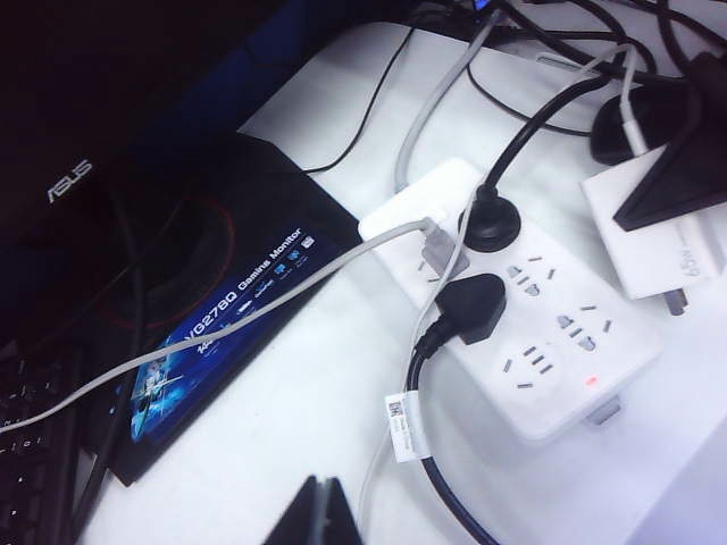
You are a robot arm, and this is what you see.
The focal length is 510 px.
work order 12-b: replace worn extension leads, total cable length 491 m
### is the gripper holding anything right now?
no, nothing

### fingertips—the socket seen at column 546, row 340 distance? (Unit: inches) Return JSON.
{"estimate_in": 8.4}

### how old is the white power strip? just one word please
unknown

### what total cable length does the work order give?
the work order gives a total cable length of 491 m.

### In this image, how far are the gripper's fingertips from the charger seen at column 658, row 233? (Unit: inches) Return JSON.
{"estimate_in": 8.6}

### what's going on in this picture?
a white power strip with several plugs in it sits on a white desk among lots of cables, next to an asus monitor and part of a black keyboard.

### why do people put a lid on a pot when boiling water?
the lid keeps the heat in, so the water boils faster.

